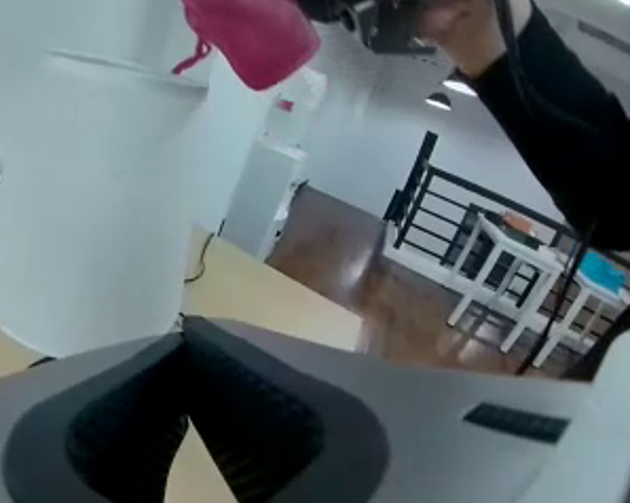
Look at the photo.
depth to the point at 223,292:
25.0 inches
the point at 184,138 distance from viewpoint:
5.6 inches
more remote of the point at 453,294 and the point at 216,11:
the point at 453,294
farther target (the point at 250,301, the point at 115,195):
the point at 250,301
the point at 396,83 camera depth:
186.0 inches
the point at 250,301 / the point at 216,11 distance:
22.8 inches
